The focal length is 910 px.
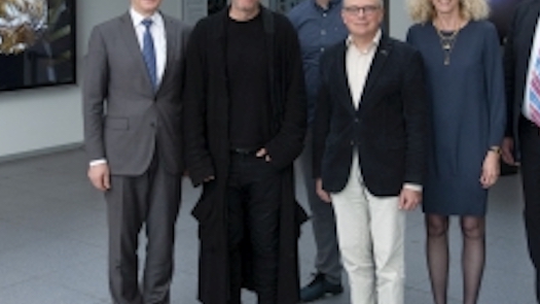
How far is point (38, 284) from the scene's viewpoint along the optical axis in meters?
4.65

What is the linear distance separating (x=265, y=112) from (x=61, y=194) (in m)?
3.80

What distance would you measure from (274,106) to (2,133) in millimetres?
5349

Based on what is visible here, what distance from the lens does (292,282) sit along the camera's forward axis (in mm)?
3648

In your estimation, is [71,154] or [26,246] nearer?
[26,246]

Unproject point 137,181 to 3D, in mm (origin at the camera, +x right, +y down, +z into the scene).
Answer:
(-533, 120, 3649)

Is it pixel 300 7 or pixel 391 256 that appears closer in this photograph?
pixel 391 256

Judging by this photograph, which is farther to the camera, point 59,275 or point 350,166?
point 59,275

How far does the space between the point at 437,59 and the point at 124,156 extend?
1.27 metres

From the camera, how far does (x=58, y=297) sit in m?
4.46

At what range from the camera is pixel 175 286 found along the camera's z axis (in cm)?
463

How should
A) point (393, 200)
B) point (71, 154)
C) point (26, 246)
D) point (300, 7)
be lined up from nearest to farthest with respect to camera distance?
1. point (393, 200)
2. point (300, 7)
3. point (26, 246)
4. point (71, 154)

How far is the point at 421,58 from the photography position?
3402 millimetres

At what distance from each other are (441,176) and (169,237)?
1.13 metres

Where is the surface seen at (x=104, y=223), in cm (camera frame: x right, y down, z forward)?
(-110, 47, 604)

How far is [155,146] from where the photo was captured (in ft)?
11.9

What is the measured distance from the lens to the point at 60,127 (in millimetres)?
8822

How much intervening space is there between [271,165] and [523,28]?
1150 mm

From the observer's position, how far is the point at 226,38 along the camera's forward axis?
11.5 ft

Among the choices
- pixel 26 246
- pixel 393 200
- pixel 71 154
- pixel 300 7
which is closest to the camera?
pixel 393 200

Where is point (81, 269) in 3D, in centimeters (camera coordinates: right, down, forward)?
(-102, 64, 494)

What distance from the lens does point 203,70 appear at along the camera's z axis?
11.6 ft

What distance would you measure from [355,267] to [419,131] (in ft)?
1.98
